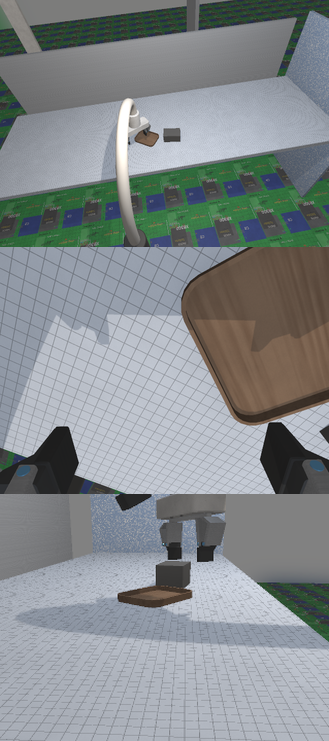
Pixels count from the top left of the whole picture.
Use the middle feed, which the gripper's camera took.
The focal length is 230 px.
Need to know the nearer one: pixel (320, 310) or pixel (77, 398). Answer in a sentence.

Pretty sure it's pixel (320, 310).

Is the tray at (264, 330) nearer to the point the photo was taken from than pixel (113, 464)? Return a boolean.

true

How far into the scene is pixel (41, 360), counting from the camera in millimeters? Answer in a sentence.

It's roughly 182 mm from the lens.

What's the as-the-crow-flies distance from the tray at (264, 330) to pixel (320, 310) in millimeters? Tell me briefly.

Approximately 36 mm.

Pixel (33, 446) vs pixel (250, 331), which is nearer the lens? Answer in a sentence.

That would be pixel (250, 331).

